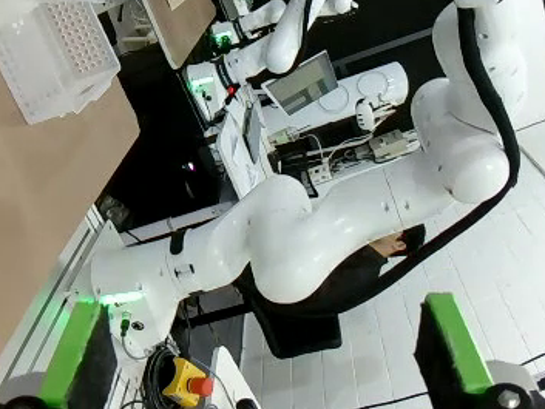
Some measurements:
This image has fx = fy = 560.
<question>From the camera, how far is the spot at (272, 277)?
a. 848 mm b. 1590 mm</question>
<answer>a. 848 mm</answer>
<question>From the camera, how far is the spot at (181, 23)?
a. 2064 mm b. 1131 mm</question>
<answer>a. 2064 mm</answer>
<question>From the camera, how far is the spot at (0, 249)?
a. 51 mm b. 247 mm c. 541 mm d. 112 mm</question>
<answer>c. 541 mm</answer>
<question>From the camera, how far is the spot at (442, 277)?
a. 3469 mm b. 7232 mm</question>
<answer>a. 3469 mm</answer>
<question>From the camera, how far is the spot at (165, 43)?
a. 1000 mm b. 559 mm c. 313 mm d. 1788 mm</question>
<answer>d. 1788 mm</answer>
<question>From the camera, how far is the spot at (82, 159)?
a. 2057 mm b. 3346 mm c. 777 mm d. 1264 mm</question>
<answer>c. 777 mm</answer>
